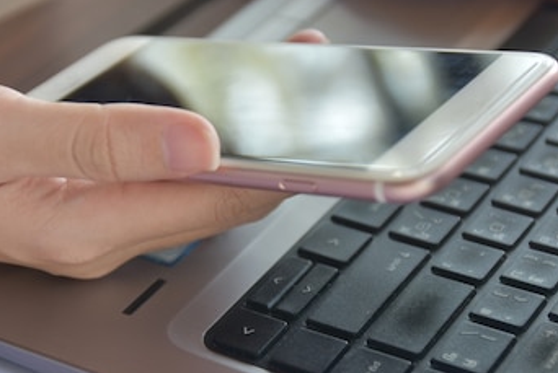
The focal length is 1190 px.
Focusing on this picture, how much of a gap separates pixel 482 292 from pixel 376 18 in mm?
252

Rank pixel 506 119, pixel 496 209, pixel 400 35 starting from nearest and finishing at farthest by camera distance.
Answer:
pixel 506 119, pixel 496 209, pixel 400 35

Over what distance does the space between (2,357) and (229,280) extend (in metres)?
0.10

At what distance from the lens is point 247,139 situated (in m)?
0.44

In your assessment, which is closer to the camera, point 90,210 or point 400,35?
point 90,210

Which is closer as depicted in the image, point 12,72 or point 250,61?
point 250,61

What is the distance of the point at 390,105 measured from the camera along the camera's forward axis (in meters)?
0.44

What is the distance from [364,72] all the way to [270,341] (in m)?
0.12

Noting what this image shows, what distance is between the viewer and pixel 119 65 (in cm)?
54

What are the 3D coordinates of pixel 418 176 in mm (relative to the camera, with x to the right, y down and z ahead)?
(44, -3, 381)

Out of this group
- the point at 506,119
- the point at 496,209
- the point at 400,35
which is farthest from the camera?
the point at 400,35

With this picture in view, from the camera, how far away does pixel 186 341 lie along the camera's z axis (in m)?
0.44

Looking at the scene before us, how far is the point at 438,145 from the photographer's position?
15.6 inches

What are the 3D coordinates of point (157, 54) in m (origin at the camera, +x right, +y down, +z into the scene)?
(-0.06, -0.06, 0.54)

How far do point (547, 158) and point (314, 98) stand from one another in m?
0.12

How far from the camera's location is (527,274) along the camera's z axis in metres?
0.45

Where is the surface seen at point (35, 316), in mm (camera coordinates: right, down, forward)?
(-98, 52, 473)

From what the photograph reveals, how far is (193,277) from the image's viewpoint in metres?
0.48

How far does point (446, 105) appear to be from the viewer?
0.43 m

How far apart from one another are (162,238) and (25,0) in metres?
1.17

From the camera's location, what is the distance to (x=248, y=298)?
46cm

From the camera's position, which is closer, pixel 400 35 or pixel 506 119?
pixel 506 119
